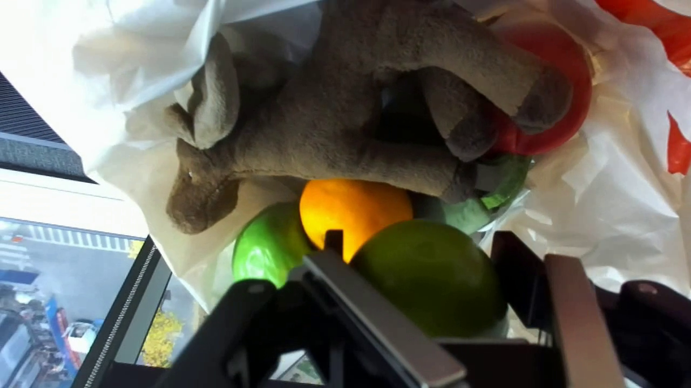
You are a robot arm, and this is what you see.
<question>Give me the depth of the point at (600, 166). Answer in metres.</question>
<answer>0.236 metres.</answer>
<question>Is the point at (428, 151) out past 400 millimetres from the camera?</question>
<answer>No.</answer>
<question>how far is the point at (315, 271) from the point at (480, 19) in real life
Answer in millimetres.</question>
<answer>167 millimetres.</answer>
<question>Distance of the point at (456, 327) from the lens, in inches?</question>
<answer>5.1 inches.</answer>
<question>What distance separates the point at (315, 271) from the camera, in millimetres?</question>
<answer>123 millimetres.</answer>
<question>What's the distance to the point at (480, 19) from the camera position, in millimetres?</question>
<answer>210 millimetres.</answer>
